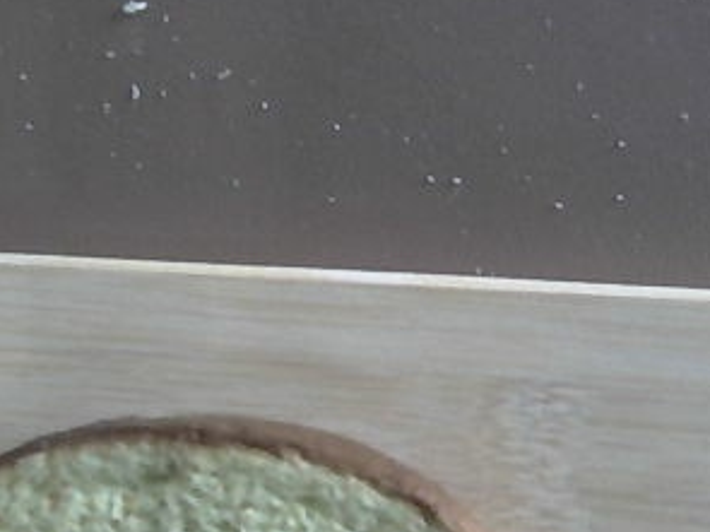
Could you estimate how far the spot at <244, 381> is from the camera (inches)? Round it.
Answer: 8 inches
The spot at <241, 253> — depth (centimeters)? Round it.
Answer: 22 centimeters
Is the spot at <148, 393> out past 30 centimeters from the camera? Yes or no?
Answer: No
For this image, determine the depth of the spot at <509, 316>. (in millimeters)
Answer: 198 millimeters
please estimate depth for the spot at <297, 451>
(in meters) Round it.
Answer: 0.19 meters
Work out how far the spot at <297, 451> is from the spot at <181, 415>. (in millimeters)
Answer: 24 millimeters
